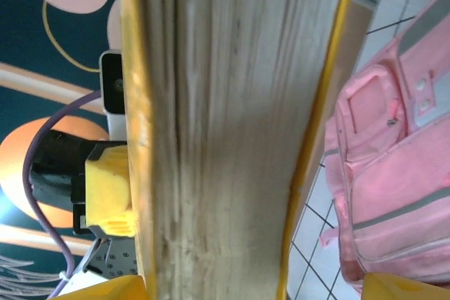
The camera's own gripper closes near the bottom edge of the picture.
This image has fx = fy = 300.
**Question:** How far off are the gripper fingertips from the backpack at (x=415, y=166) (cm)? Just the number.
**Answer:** 33.0

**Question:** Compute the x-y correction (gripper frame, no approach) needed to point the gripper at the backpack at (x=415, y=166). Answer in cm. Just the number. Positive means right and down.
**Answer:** (19.6, 7.4)

